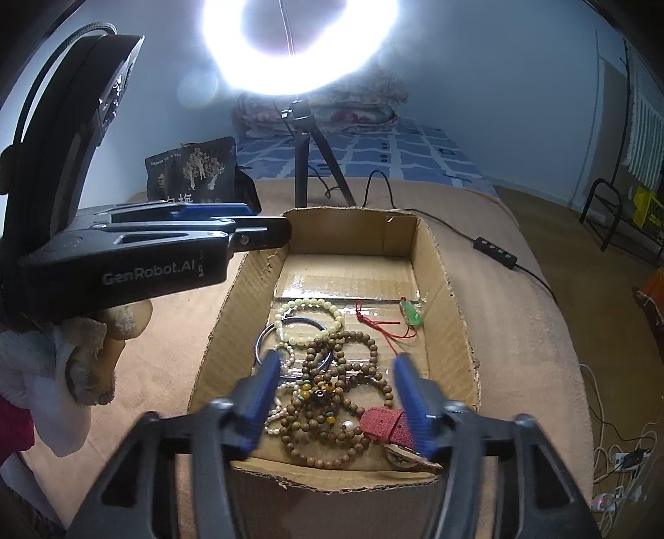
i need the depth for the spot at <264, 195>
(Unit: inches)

18.8 inches

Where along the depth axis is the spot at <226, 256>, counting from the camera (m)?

0.082 metres

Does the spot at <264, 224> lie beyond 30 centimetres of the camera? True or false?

False

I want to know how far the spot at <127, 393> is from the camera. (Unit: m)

0.187 metres

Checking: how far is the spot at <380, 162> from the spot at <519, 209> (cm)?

107.8 centimetres

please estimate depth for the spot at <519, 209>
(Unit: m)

1.144 metres

